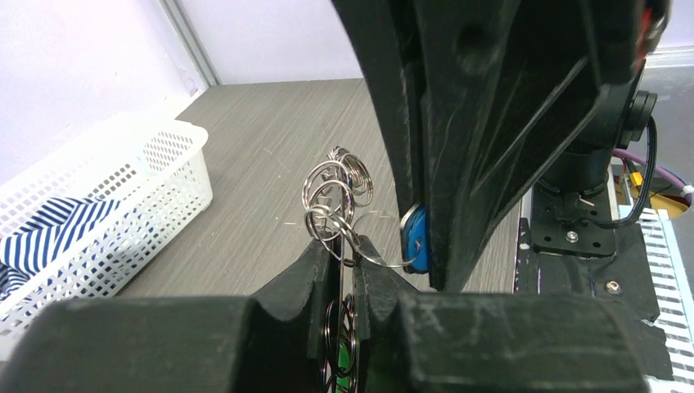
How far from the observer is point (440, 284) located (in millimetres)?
114

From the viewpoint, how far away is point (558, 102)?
111 mm

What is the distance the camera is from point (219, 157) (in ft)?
2.02

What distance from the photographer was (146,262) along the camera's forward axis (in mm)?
456

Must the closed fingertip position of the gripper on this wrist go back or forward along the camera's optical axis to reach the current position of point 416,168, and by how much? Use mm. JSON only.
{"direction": "back", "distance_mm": 48}

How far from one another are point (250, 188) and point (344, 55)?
1.166ft

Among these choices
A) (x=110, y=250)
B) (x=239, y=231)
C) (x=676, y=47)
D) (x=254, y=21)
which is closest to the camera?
(x=110, y=250)

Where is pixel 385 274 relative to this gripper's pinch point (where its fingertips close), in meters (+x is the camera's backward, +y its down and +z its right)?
(0.053, 0.003, 0.013)

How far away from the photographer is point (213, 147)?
0.65 metres

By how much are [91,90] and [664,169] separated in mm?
884

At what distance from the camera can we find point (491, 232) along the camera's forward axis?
4.64 inches

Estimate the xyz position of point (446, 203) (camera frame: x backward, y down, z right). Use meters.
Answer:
(-0.097, 0.001, 0.027)

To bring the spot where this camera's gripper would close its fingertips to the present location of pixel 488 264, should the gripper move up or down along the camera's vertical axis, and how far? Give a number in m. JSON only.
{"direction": "down", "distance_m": 0.047}

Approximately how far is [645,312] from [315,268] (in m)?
0.31

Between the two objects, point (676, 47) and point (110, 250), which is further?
point (676, 47)

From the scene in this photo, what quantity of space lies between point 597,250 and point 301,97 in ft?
1.84

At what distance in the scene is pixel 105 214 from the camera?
52.4cm

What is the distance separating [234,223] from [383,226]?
20.7cm

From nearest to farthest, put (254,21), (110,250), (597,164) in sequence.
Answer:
(597,164) → (110,250) → (254,21)

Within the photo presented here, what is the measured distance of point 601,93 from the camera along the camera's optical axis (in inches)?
4.22

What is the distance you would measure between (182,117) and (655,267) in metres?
0.82

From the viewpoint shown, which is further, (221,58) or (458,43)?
(221,58)

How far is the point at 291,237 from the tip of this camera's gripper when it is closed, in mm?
299

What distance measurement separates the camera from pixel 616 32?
0.09 meters

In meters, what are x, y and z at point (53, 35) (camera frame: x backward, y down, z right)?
(-0.594, -0.277, -0.498)

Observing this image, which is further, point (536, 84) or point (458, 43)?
point (536, 84)

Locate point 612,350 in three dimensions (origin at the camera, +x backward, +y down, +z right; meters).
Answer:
(-0.031, 0.013, 0.024)
